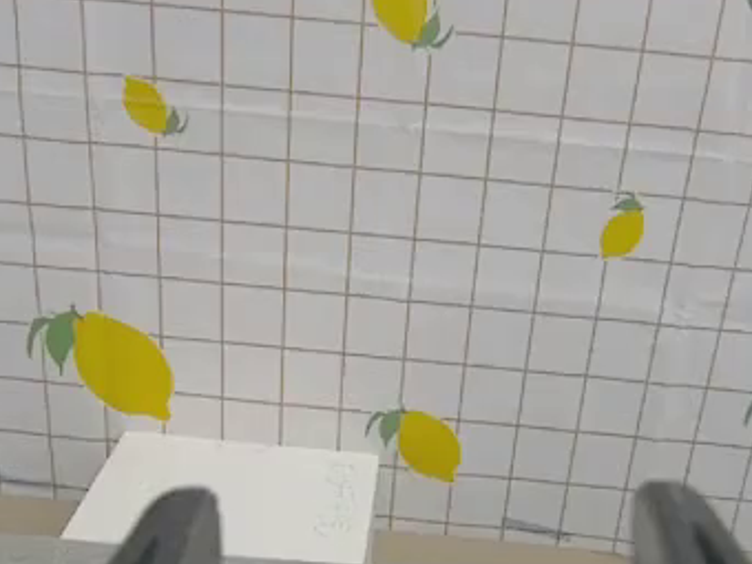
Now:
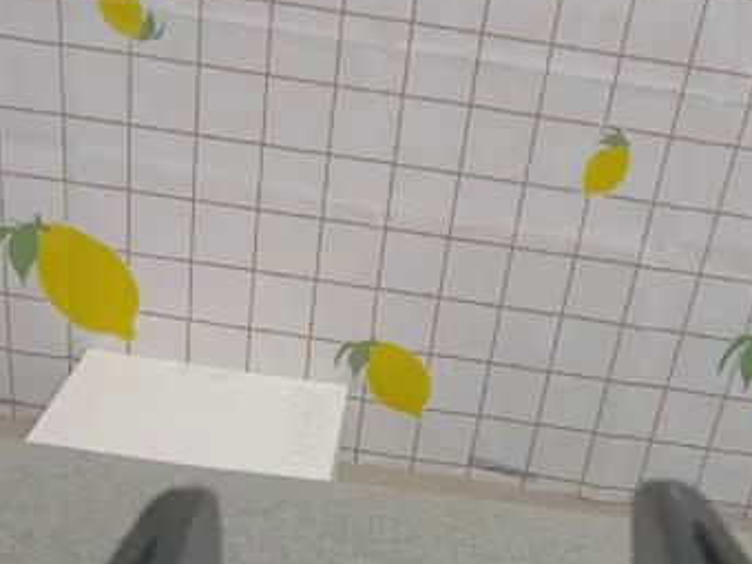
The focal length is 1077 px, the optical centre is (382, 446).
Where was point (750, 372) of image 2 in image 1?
out of view
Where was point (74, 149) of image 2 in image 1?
[105, 240]
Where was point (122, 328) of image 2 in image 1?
[158, 409]
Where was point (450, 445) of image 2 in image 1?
[482, 508]
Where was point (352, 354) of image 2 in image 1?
[382, 424]
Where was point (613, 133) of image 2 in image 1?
[627, 198]
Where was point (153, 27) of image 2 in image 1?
[178, 122]
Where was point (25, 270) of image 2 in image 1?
[62, 358]
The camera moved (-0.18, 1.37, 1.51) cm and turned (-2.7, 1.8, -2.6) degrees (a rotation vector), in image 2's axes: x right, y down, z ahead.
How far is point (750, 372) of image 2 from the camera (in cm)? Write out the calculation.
In image 1: out of view, so can't triangulate
Depth ≈ 87.7 cm
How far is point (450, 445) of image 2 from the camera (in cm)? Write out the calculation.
In image 1: (482, 508)
Lens distortion: small
With the camera's turn undone = (482, 508) rotated by (2.7, -1.8, 2.6) degrees = (446, 461)
Disparity in y = 461 − 445 = 16 px
Pixels from centre = 461 − 446 = 15 px
Depth = (focal length × move down − pixels from centre × move ahead) ÷ disparity = (1077 × 1.37 − 15 × 1.51) ÷ 16 = (1475.49 − 22.65) ÷ 16 = 1452.84 ÷ 16 = 90.8 cm
